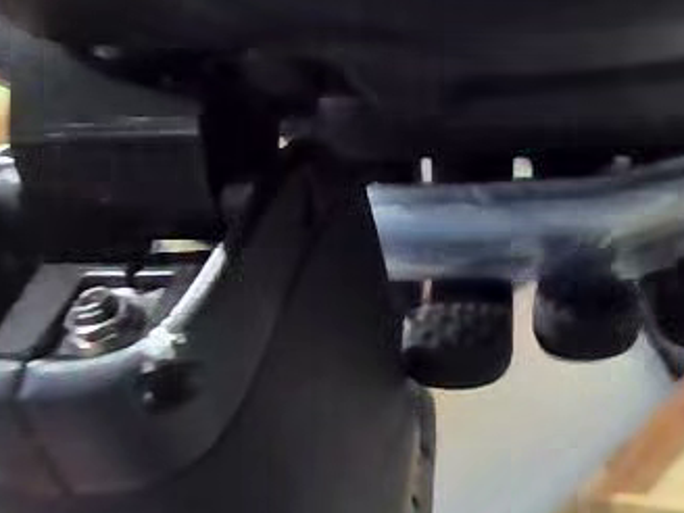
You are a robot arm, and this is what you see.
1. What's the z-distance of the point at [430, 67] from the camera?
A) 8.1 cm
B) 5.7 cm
B) 5.7 cm
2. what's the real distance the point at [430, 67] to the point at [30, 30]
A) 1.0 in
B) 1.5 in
B) 1.5 in
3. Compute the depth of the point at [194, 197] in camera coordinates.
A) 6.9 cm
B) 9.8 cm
A) 6.9 cm
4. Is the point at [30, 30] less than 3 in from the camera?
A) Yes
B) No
A) Yes
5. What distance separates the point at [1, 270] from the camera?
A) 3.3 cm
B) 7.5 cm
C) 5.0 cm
B) 7.5 cm
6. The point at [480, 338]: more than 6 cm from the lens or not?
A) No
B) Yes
B) Yes
